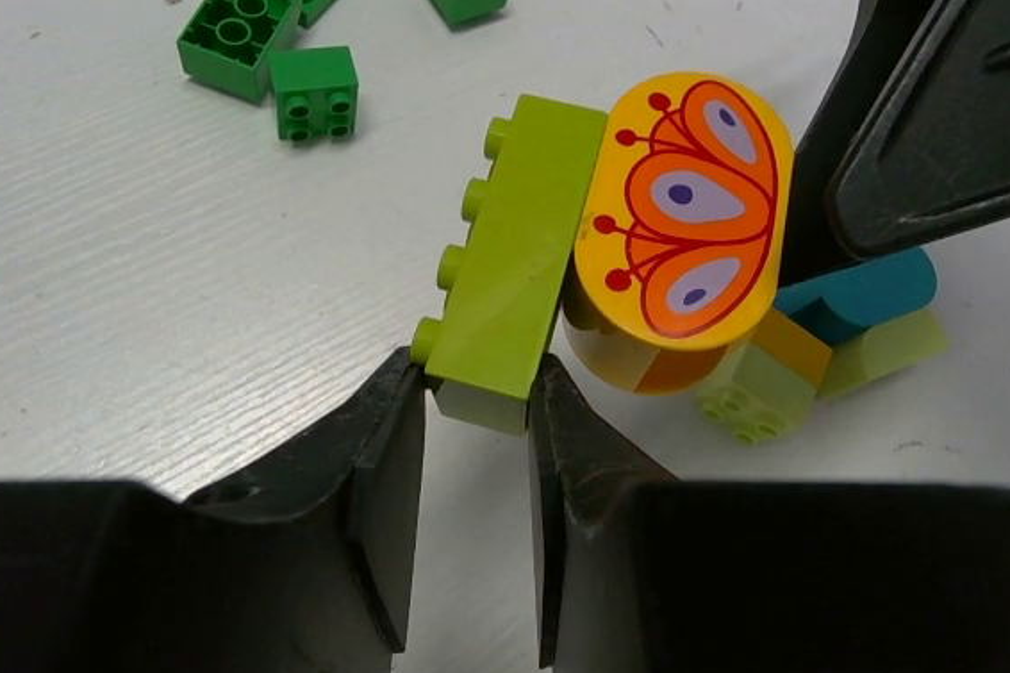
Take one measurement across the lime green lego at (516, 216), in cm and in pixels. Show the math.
Real span ≈ 6.8 cm
Endpoints: (459, 417), (550, 101)
Span in the image = √((550 − 459)² + (417 − 101)²) = 329 px
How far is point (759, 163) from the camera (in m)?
0.140
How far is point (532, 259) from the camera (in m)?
0.133
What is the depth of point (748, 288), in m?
0.128
